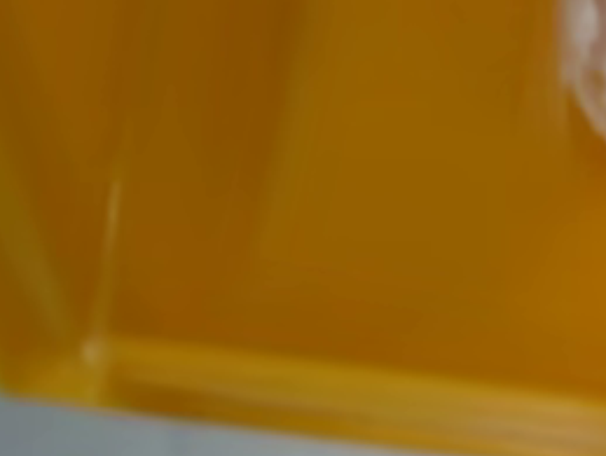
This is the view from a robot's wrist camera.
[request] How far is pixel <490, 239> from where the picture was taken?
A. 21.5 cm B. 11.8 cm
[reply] A
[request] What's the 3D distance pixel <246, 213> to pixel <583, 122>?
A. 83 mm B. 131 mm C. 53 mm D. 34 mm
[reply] C
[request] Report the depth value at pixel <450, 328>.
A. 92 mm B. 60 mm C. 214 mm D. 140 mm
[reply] C
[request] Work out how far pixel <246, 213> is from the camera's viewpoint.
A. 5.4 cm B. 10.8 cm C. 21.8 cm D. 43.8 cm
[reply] C
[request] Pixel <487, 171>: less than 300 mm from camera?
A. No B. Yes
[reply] B
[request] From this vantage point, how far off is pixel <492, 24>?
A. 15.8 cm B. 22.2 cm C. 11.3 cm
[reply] B
